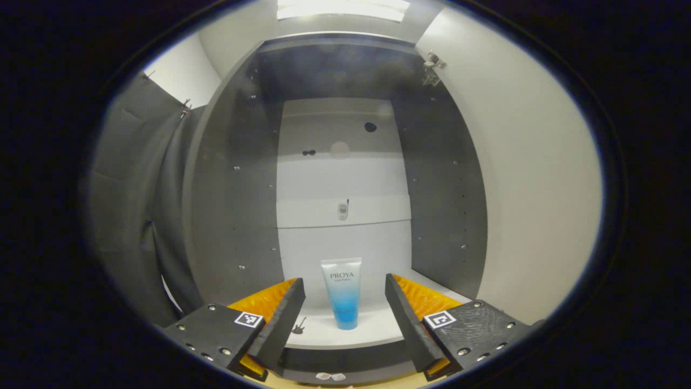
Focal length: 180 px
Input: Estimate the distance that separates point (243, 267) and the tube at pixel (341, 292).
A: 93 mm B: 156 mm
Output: B
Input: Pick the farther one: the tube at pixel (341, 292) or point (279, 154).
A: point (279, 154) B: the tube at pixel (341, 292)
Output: A
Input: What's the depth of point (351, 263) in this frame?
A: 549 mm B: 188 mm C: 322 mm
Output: B
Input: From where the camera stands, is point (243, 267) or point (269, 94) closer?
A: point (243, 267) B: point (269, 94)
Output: A
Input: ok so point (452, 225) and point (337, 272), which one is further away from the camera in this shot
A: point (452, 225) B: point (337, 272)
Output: A
